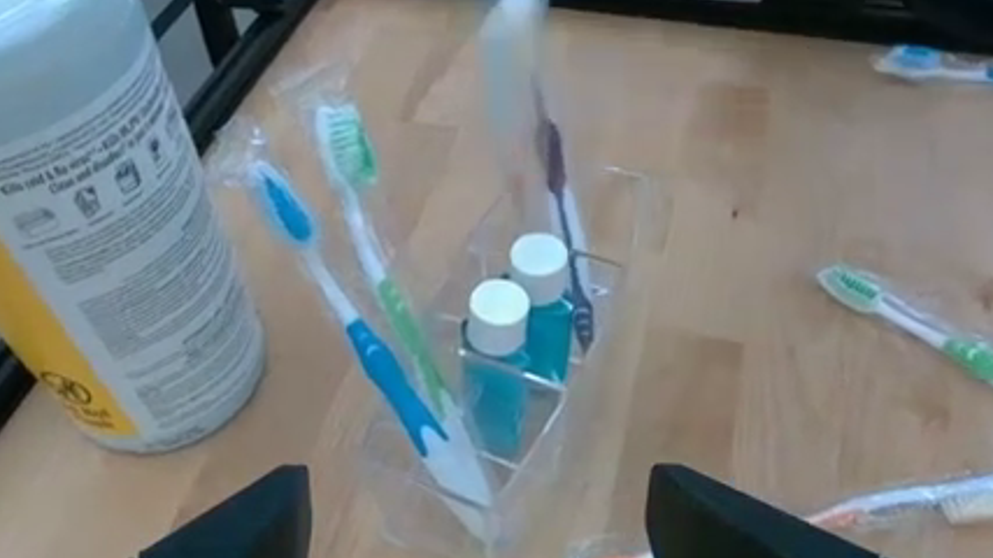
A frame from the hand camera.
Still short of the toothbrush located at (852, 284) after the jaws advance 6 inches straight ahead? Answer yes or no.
Yes
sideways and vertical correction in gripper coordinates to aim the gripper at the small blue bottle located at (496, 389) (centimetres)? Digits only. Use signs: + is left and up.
[-2.4, -5.6]
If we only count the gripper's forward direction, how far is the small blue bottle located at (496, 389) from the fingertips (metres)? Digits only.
0.174
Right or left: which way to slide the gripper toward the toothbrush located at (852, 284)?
right
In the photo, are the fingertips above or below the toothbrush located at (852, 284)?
Below
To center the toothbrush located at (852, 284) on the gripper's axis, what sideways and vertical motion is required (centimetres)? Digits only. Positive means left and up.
[-21.9, -4.1]
